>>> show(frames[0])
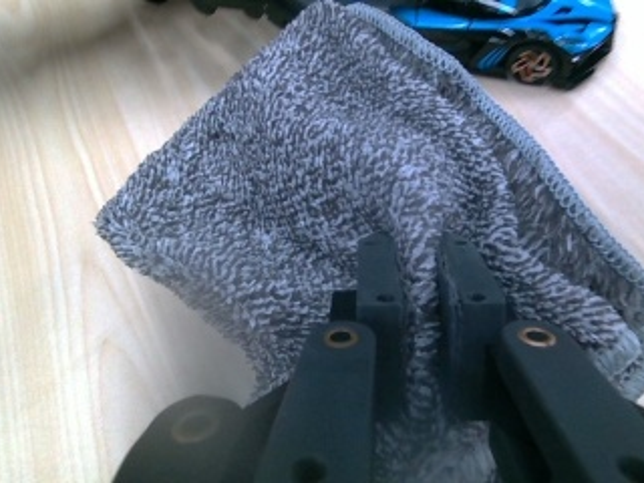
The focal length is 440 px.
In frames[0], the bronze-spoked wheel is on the right.
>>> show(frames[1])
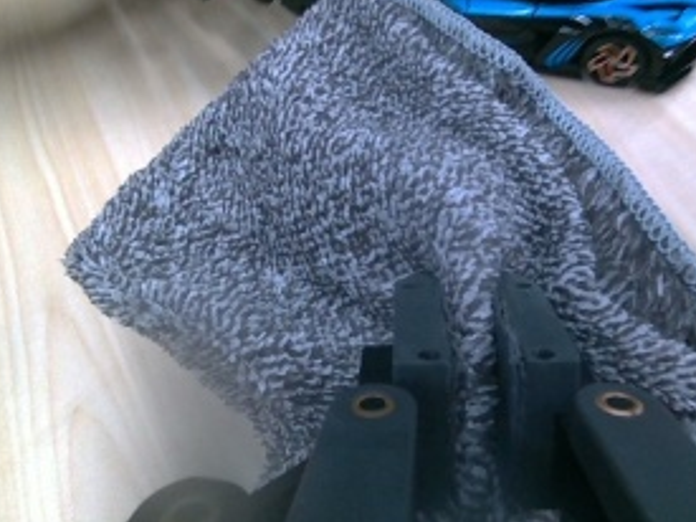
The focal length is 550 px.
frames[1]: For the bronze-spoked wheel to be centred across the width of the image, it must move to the left.
